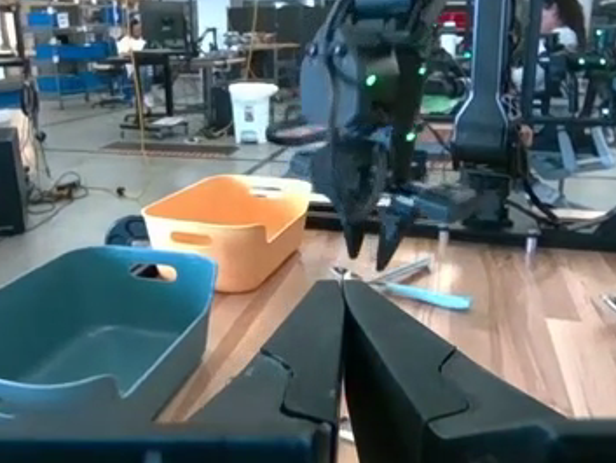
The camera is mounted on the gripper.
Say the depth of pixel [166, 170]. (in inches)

approx. 183.9 inches

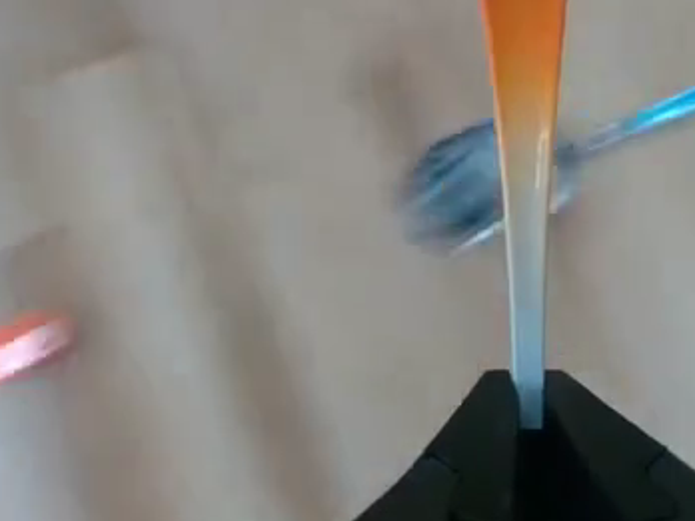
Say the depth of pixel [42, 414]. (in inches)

approx. 9.0 inches

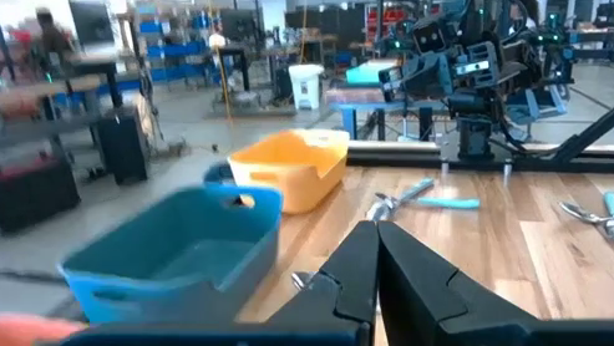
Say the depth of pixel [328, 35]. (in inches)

approx. 187.7 inches

